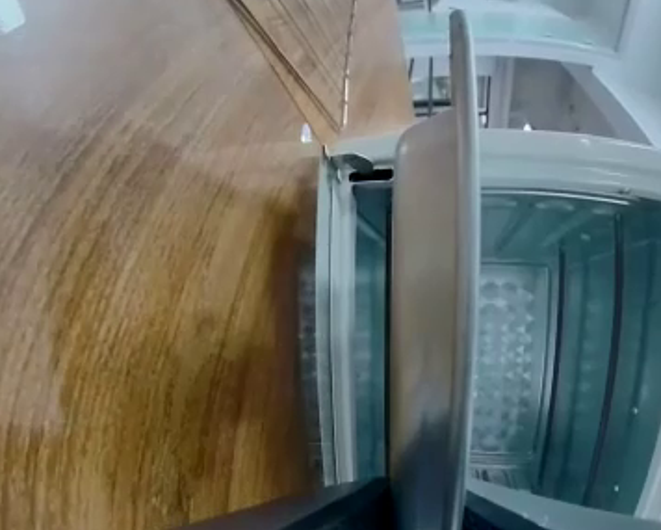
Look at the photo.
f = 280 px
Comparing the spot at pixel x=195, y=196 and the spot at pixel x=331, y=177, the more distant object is the spot at pixel x=331, y=177.
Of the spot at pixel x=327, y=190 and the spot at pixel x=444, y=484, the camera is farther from the spot at pixel x=327, y=190.
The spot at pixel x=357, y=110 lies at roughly 29 cm from the camera.
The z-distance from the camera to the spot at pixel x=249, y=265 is 14 cm.
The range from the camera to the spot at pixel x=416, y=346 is 7 cm.
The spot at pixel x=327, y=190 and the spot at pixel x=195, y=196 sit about 7 cm from each other.
